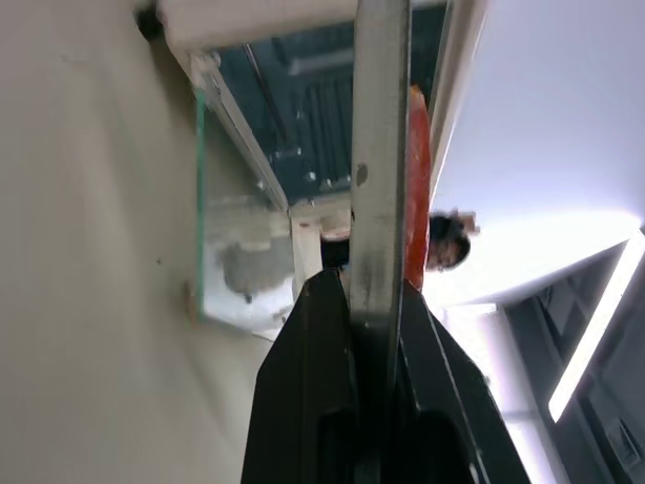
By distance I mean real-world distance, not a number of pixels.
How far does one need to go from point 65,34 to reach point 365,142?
163mm

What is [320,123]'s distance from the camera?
0.360m

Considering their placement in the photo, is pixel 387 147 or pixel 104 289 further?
pixel 104 289

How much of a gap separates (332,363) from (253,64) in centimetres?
25.7

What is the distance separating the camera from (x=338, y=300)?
7.6 centimetres

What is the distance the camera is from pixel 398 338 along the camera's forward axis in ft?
0.214

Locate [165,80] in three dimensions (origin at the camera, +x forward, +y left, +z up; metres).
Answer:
(0.235, 0.090, 0.093)

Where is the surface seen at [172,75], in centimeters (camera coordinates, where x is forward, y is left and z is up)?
(24.4, 8.9, 9.9)

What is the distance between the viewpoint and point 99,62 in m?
0.182

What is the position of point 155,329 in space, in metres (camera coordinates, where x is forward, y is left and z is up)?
(0.198, 0.080, -0.042)

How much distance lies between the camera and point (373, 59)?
6.6 cm

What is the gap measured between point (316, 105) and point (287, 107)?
0.024m

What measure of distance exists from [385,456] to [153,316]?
16.1cm

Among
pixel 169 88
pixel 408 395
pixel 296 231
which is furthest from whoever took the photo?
pixel 296 231

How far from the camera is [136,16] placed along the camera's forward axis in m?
0.214

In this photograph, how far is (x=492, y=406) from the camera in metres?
0.060

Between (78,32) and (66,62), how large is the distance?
0.061 ft

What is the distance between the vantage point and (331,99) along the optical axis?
0.331 m

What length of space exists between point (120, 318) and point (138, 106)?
0.346 ft

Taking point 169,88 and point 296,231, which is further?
point 296,231

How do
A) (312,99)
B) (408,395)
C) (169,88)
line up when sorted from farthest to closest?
(312,99) → (169,88) → (408,395)

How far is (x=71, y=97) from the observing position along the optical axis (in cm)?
16.5

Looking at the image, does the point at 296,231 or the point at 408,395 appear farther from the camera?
the point at 296,231
